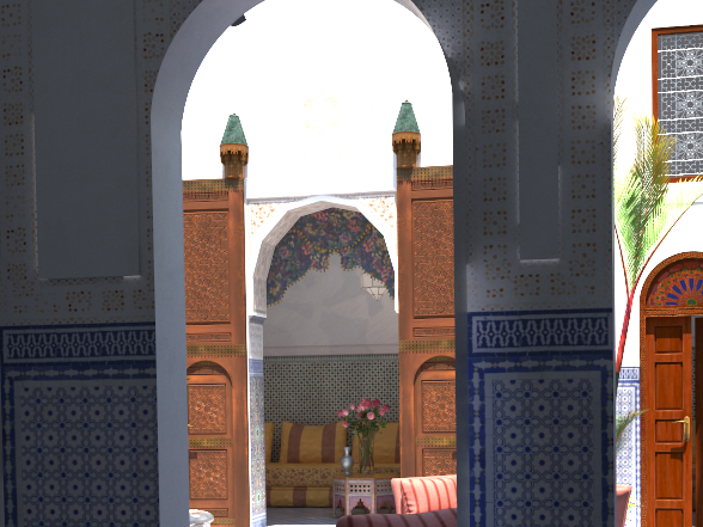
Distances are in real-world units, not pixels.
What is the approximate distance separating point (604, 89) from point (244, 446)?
5.36 meters

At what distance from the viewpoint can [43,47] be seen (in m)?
2.58

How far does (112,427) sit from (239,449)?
4823 mm

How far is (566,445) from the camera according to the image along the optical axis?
84.5 inches

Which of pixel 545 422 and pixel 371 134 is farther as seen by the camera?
pixel 371 134

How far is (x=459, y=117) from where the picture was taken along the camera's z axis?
2229 millimetres

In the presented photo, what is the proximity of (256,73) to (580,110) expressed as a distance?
5494 millimetres

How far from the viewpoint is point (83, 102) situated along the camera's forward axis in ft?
8.34

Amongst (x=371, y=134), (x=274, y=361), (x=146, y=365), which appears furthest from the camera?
(x=274, y=361)

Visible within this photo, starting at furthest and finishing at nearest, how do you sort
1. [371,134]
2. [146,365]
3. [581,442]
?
[371,134] → [146,365] → [581,442]

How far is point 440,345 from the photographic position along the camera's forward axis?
687 centimetres

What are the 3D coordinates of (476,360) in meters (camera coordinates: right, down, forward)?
(0.27, 0.20, 2.22)

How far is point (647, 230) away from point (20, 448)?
425 centimetres

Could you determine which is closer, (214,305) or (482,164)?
(482,164)

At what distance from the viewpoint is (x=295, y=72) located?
7.44m

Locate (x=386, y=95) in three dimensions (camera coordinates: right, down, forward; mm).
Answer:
(244, -1102, 7241)

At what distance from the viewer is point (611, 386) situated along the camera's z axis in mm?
2135

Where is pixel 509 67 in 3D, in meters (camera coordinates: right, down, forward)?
(0.34, -0.41, 2.28)

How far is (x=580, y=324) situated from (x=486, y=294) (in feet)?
0.69

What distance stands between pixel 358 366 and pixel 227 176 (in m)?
2.70

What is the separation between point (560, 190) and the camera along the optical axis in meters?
2.22

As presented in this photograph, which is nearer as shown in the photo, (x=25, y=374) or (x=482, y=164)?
(x=482, y=164)

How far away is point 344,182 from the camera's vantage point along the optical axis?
285 inches
